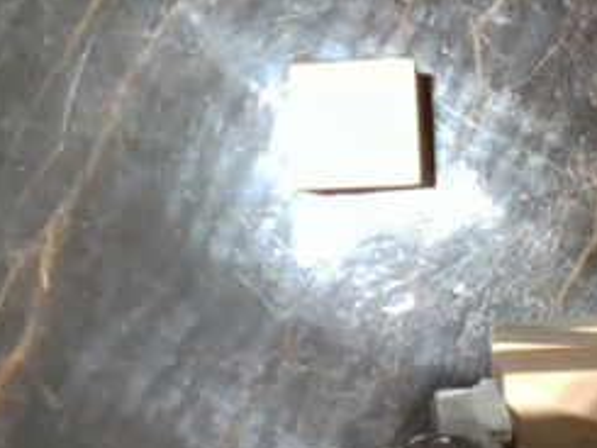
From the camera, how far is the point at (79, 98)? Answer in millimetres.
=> approximately 302 millimetres
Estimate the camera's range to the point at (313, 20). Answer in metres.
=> approximately 0.292 metres
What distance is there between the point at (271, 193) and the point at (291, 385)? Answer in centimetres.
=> approximately 5.1 centimetres
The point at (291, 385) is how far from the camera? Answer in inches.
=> approximately 11.6 inches
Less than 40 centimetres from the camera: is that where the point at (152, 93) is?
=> yes
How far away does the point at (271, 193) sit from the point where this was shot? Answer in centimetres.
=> approximately 29.4 centimetres
